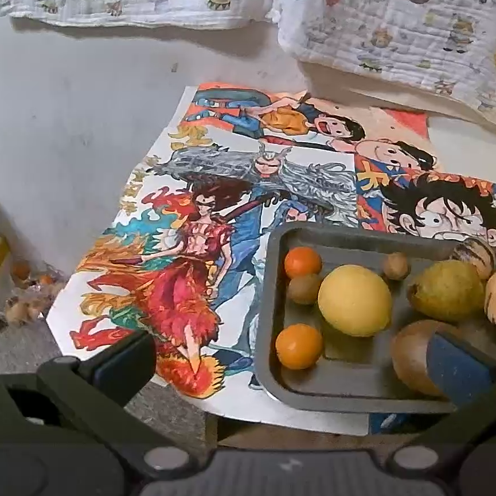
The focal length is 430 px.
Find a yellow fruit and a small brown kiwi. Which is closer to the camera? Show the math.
Yellow fruit: at (355, 300), depth ≈ 31.6 cm
Small brown kiwi: at (301, 288), depth ≈ 34.9 cm
Compare the depths: 31.6 < 34.9
Answer: yellow fruit
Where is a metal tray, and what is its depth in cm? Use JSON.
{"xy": [355, 378], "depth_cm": 30.7}
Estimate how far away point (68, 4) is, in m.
0.55
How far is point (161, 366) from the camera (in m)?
0.28
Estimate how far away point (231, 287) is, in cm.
36.7
